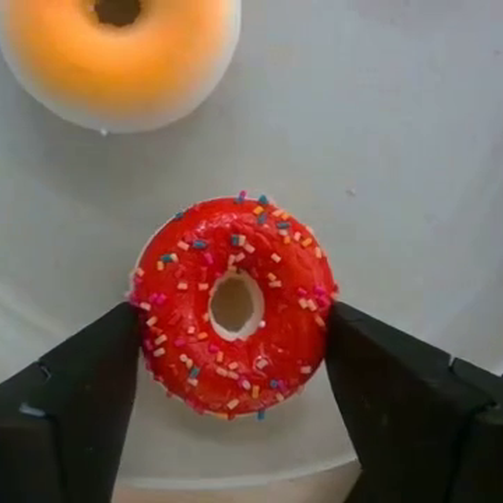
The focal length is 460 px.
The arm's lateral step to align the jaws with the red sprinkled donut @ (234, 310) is 0.2 cm left.
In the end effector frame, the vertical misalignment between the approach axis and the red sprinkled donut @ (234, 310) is 0.3 cm up.
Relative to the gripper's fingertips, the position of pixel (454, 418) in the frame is lower.
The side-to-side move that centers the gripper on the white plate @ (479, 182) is 6.1 cm right.
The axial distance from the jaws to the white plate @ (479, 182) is 1.8 cm.
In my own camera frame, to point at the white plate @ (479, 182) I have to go up.
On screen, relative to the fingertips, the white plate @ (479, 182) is higher.
